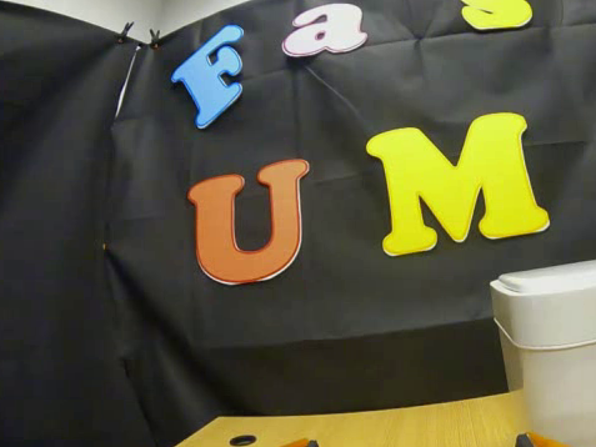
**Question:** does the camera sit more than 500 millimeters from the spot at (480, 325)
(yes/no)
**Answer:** Yes

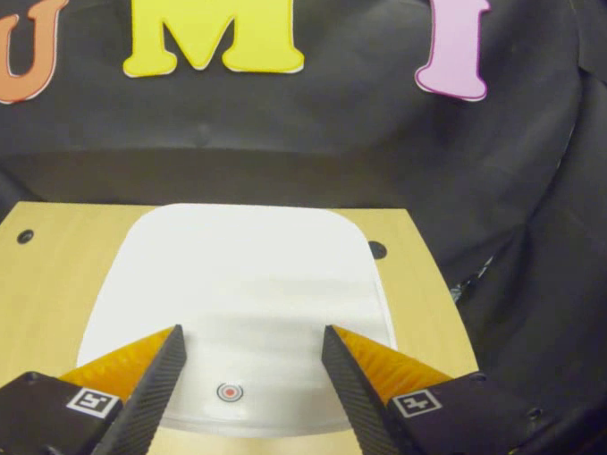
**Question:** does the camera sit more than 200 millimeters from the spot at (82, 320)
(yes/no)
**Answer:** Yes

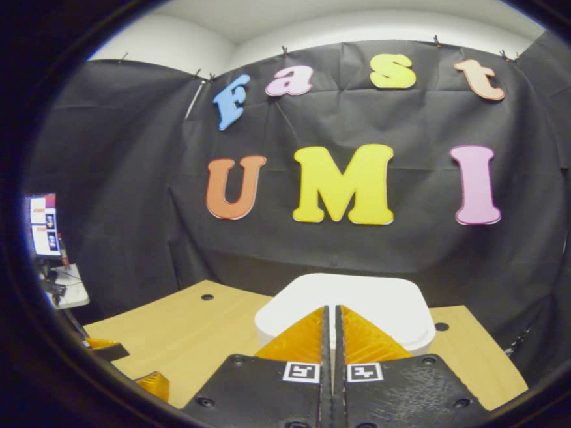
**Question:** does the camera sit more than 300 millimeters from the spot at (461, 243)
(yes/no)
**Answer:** Yes

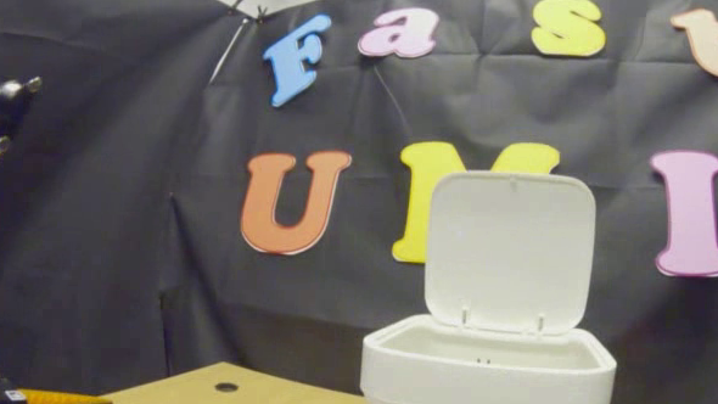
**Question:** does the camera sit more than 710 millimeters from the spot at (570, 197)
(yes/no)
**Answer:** No

